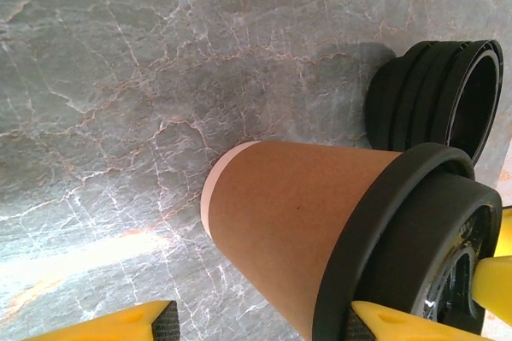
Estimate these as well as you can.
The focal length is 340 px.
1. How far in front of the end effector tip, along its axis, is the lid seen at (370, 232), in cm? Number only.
0.6
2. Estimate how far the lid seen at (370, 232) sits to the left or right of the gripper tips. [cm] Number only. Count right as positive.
2.9
